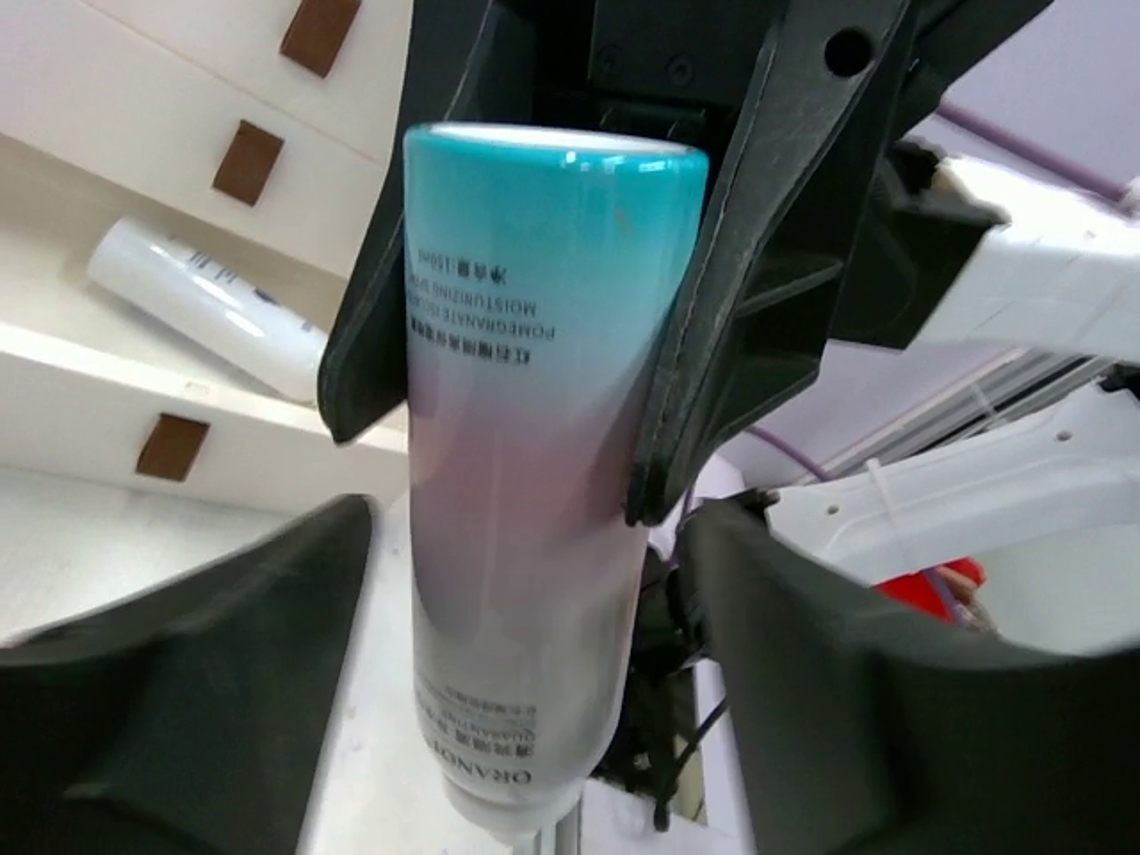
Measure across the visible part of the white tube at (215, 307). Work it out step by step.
Real span ≈ 4.5 cm
Endpoints: (195, 341), (235, 274)
Span in pixels = √((235 - 195)² + (341 - 274)²) = 78 px
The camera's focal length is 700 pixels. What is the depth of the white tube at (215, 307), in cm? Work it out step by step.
Depth = focal length × real span / span in pixels = 700 × 4.5 / 78 = 40.4 cm
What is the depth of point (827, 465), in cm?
77.4
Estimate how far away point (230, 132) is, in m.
0.32
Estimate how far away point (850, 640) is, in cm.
7.4
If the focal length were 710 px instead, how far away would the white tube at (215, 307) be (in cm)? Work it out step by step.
Depth = focal length × real span / span in pixels = 710 × 4.5 / 78 = 41.0 cm
